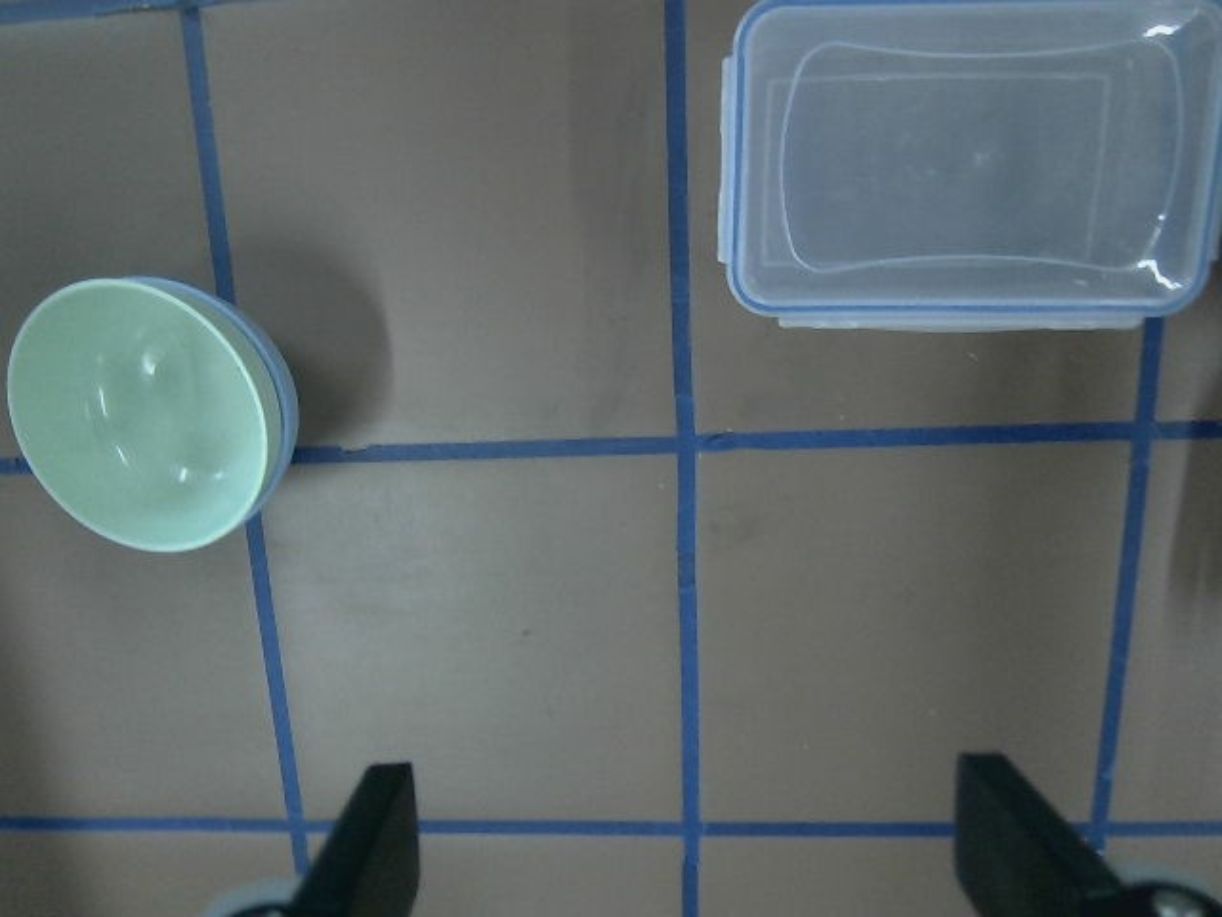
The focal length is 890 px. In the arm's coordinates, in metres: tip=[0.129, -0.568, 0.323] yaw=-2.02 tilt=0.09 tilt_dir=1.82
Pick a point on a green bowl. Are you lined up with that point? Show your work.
Green bowl: pixel (142, 396)
Going straight down, the gripper lands at: (680, 462)
Gap right in the picture ≈ -0.290 m
Gap up in the picture ≈ 0.041 m
Picture right, in the arm's axes = (cos(yaw), sin(yaw)) = (cos(-2.02), sin(-2.02)) = (-0.434, -0.901)
Picture up, in the arm's axes = (-sin(yaw), cos(yaw)) = (0.901, -0.434)
Move = gap right × picture right + gap up × picture up = -0.290 × (-0.434, -0.901) + 0.041 × (0.901, -0.434) = (0.163, 0.243) m
New position = tip + move = (0.129, -0.568) + (0.163, 0.243) = (0.292, -0.325) m
Length of the move = √(0.163² + 0.243²) = 0.293 m
Lined up (within 0.02 m)? 0.293 ≥ 0.02, so no
